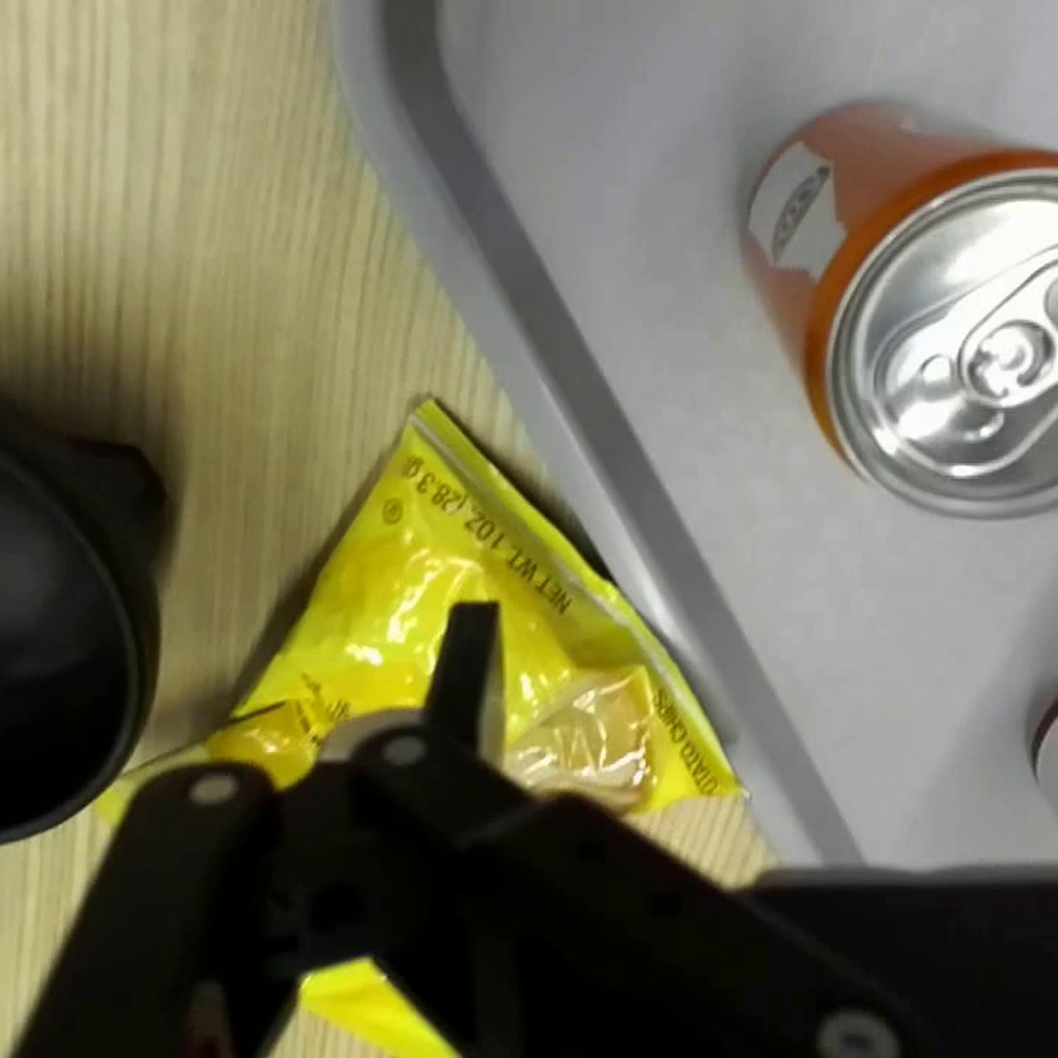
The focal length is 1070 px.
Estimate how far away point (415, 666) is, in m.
0.268
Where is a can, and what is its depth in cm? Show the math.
Location: (969, 269)
Endpoints: (905, 497), (1016, 144)
Apparent size = sqrt((1016 - 905)^2 + (497 - 144)^2) = 370 px
Physical size: about 5.2 cm
Distance from the camera = focal length * physical size / apparent size = 1070 * 5.2 / 370 = 15.0 cm
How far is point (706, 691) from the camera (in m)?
0.287
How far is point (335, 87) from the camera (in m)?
0.243
